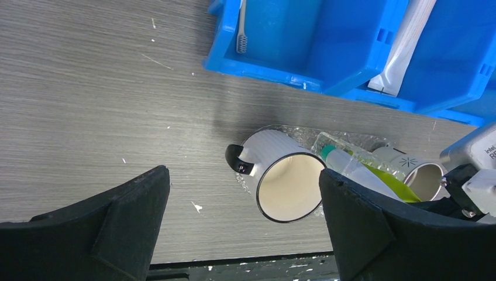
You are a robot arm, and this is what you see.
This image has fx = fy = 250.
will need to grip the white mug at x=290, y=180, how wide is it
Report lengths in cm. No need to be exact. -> 8 cm
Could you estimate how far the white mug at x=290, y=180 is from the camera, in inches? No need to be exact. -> 14 in
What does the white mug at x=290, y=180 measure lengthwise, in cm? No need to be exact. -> 12 cm
